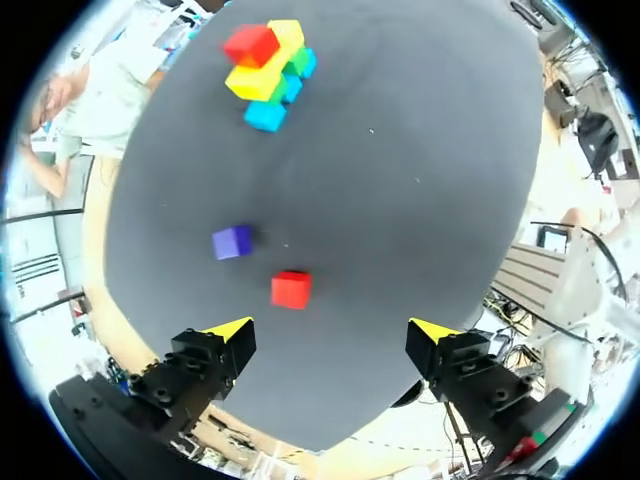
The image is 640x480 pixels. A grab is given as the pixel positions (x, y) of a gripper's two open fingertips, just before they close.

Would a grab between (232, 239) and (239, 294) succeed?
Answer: No

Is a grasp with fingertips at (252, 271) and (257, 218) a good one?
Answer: No

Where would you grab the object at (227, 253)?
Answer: [[232, 213], [238, 270]]

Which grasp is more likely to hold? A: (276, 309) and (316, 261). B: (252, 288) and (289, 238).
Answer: A

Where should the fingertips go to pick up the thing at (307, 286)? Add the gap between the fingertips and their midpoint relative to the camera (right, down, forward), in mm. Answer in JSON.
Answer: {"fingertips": [[270, 284], [319, 290]], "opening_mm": 55, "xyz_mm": [-38, 46, 222]}

